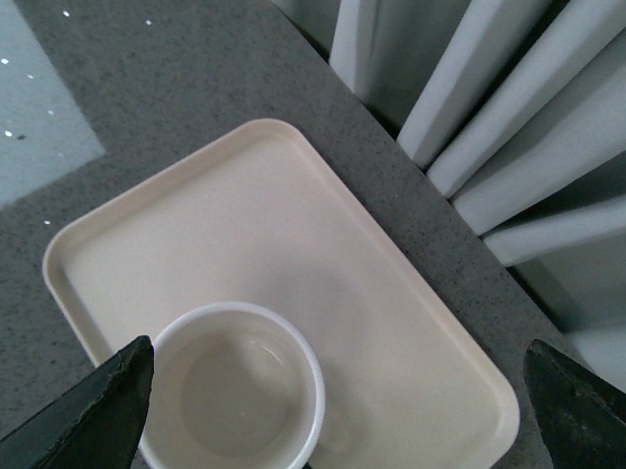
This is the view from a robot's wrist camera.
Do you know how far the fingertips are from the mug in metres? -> 0.218 meters
